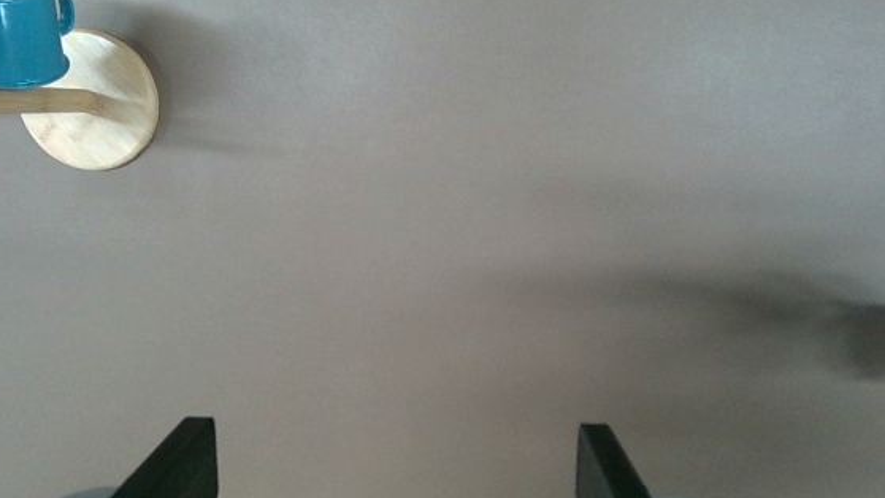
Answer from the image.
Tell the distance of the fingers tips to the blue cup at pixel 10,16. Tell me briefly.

Roughly 44.4 centimeters.

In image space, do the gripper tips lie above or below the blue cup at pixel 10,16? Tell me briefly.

The gripper tips appear below the blue cup at pixel 10,16 in the picture.

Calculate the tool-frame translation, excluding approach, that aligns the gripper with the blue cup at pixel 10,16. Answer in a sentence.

Shift 29.0 centimeters to the left and 18.5 centimeters up.

